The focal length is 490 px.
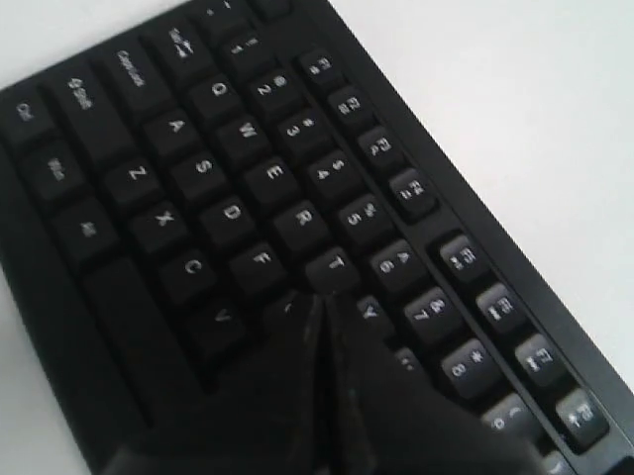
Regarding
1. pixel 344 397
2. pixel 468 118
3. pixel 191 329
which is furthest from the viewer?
pixel 468 118

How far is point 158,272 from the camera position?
151mm

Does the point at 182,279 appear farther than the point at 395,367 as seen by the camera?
Yes

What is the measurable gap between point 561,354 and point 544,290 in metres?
0.020

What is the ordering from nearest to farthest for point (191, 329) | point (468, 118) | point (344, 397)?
point (344, 397) < point (191, 329) < point (468, 118)

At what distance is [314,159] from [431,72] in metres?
0.073

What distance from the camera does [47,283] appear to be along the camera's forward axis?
15.2 centimetres

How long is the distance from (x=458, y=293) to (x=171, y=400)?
9.1 cm

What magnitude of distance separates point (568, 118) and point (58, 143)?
19.2 cm

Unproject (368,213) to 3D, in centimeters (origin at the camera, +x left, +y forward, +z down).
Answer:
(-1.7, 15.9, -0.1)

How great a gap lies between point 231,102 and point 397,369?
0.385 ft

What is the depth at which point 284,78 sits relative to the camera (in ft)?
0.564

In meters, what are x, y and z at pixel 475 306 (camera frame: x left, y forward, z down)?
(-0.049, 0.151, 0.027)

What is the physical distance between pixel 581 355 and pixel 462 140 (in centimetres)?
8.8

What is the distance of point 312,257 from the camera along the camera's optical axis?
15.5cm

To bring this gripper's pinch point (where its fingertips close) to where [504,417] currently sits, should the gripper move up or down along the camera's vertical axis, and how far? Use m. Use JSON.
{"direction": "down", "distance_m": 0.024}

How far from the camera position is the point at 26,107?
16.5 centimetres

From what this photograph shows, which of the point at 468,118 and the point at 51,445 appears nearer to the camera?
the point at 51,445

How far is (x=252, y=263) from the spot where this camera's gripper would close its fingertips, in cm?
4.3

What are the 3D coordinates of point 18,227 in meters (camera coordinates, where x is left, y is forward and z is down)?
(0.095, 0.157, 0.003)

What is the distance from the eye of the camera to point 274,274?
0.151 metres

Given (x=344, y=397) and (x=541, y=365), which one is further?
(x=541, y=365)

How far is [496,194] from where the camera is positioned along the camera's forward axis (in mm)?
188

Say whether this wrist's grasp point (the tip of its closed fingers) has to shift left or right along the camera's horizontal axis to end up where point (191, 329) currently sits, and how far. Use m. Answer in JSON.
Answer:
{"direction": "left", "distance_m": 0.039}

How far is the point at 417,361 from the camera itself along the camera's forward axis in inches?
5.72

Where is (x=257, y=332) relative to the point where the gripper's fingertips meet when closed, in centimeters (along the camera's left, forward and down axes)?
(1.9, 2.7, 0.1)

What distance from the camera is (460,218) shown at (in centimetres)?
16.2
